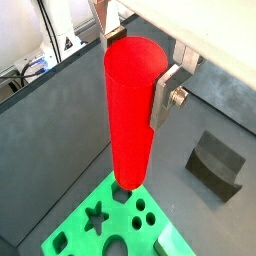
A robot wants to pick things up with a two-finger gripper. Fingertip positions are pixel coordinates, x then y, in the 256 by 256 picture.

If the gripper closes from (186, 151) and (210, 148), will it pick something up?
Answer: No

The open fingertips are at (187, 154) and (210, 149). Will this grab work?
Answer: No

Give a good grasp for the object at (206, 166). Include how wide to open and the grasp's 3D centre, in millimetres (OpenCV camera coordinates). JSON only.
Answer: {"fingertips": [[193, 177], [217, 171]], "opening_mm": 68, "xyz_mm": [214, 90, 412]}

